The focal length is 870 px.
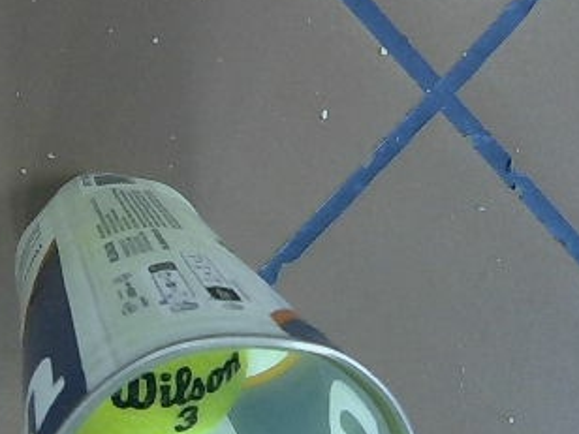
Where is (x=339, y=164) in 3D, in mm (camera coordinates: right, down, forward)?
(21, -23, 377)

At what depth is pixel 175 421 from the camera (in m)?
0.245

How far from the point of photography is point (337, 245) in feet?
1.260

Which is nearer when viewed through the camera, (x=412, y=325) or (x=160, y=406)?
(x=160, y=406)

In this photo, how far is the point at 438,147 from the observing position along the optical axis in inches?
15.35

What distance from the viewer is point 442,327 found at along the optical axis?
40.8 cm

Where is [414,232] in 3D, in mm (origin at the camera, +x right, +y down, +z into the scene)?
(55, 6, 394)

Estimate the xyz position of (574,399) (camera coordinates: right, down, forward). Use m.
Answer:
(0.135, 0.086, 0.438)

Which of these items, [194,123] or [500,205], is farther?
[500,205]

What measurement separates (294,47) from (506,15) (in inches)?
3.85

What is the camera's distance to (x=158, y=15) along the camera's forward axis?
341 millimetres

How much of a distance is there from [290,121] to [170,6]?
0.069 metres

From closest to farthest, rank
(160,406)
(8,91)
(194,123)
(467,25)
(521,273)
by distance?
1. (160,406)
2. (8,91)
3. (194,123)
4. (467,25)
5. (521,273)

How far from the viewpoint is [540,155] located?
406 millimetres

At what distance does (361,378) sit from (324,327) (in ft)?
0.726

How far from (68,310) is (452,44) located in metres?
0.236

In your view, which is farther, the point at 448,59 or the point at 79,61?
the point at 448,59

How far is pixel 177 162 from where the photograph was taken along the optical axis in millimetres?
355

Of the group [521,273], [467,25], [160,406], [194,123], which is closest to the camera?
[160,406]

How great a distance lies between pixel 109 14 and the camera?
0.334m

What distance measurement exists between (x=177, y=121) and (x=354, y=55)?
0.264 feet

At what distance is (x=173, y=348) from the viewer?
6.52 inches

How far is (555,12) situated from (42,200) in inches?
9.34
